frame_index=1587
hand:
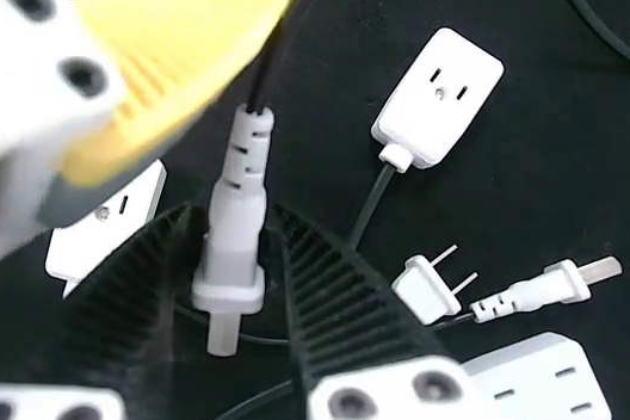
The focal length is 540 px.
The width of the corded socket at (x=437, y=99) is 0.029 m.
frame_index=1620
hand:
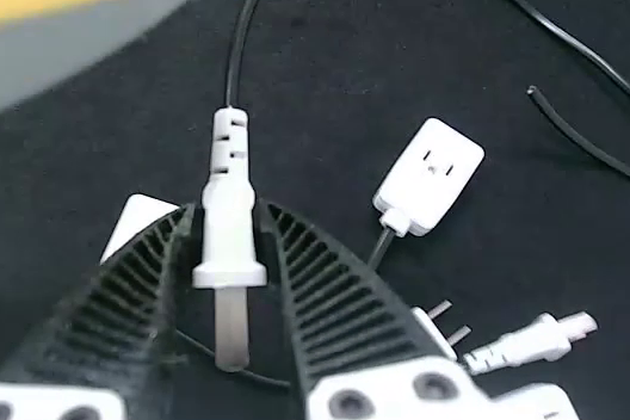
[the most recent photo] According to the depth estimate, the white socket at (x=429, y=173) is 0.243 m from the camera.
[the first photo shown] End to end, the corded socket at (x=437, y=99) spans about 0.057 m.
